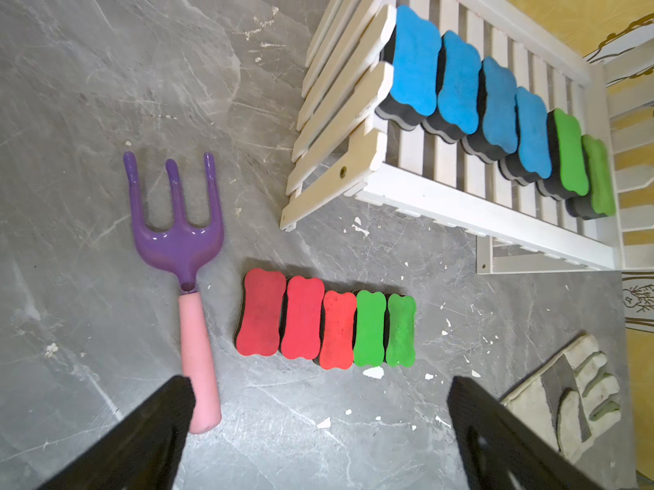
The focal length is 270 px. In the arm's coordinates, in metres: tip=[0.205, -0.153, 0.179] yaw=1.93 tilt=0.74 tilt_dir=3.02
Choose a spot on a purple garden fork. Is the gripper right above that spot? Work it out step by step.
Purple garden fork: at (176, 237)
Spot straight below the gripper: (246, 329)
Offset right in the picture ≈ -0.060 m
Offset up in the picture ≈ 0.075 m
Picture right, in the arm's axes = (cos(yaw), sin(yaw)) = (cos(1.93), sin(1.93)) = (-0.352, 0.936)
Picture up, in the arm's axes = (-sin(yaw), cos(yaw)) = (-0.936, -0.352)
Move = offset right * picture right + offset up * picture up = -0.060 * (-0.352, 0.936) + 0.075 * (-0.936, -0.352) = (-0.049, -0.083) m
New position = tip + move = (0.205, -0.153) + (-0.049, -0.083) = (0.156, -0.236) m
Distance to move = sqrt((-0.049)^2 + (-0.083)^2) = 0.096 m
Lined up (within 0.02 m)? 0.096 >= 0.02, so no
